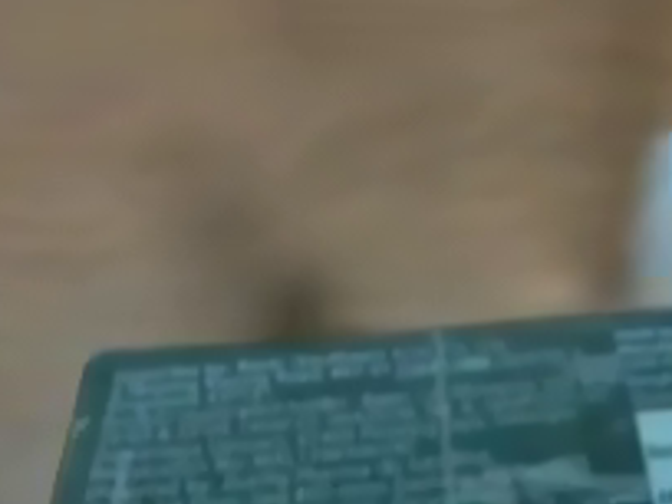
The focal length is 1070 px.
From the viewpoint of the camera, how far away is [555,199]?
0.316m

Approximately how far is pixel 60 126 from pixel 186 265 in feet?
0.170

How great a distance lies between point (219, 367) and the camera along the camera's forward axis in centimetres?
7.2

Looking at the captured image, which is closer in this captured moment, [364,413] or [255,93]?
[364,413]

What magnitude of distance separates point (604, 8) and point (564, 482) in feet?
0.910

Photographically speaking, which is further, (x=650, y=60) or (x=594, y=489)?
(x=650, y=60)

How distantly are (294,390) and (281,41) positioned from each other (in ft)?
0.840

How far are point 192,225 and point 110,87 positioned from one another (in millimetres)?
45

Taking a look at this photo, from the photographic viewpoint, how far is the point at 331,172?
12.43 inches

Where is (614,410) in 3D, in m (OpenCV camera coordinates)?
(0.017, 0.010, 0.065)

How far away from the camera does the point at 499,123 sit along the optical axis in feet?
1.037

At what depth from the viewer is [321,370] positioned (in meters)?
0.071

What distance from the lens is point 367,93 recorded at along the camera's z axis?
0.316 meters

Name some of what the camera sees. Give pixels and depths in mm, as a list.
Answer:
- dark green box (528, 466): 63 mm

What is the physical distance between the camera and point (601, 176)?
316 mm

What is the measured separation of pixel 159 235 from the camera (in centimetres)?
31.6

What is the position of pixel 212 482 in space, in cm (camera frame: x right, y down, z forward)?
(-0.7, 1.4, 6.7)
